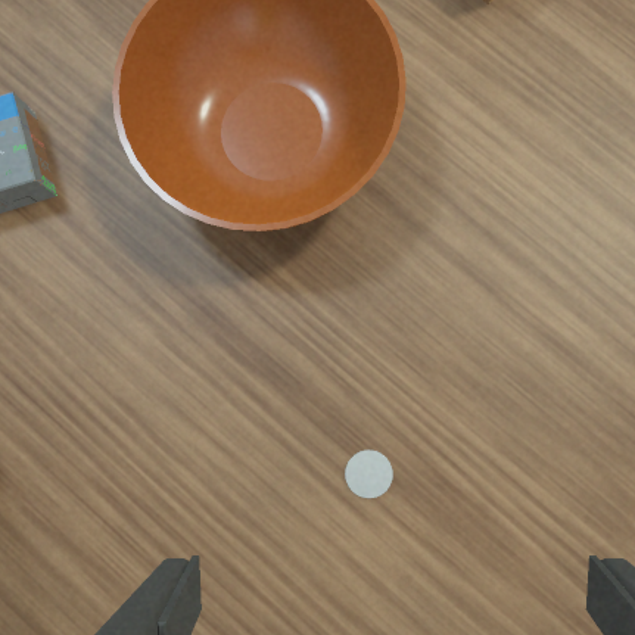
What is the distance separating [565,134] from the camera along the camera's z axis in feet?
1.04

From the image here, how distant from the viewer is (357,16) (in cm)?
29.5

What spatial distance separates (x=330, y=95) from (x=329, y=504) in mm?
211

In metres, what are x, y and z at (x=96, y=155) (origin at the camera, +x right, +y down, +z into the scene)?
(-0.118, -0.086, 0.332)

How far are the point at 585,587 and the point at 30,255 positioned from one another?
32.9cm

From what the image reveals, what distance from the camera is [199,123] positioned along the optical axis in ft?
1.06

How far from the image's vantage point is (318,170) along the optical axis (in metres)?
0.32

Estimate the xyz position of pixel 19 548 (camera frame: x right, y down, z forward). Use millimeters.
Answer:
(-150, 117, 302)

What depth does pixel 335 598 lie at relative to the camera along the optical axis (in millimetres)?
288

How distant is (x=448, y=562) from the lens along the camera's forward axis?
287mm

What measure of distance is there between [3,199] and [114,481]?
6.07 inches

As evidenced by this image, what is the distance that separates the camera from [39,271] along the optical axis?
324 mm

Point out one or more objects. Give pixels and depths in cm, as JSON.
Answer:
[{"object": "bowl", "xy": [258, 90], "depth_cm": 32.7}, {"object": "coin", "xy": [369, 473], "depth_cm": 29.4}]

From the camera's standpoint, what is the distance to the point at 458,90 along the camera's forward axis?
324mm

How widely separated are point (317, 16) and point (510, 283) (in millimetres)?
164
